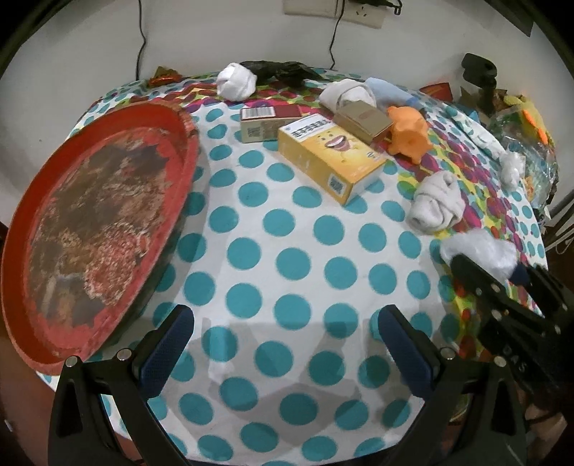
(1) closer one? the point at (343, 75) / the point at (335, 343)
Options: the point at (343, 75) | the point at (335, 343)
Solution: the point at (335, 343)
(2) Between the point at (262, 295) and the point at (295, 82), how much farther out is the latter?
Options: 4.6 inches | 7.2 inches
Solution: 4.6 inches
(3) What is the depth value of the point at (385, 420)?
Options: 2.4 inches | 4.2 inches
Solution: 4.2 inches
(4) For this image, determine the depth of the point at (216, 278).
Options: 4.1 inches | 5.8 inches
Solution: 5.8 inches
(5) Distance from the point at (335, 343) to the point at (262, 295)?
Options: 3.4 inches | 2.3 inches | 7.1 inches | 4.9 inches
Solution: 2.3 inches
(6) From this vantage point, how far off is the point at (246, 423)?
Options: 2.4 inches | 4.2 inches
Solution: 4.2 inches
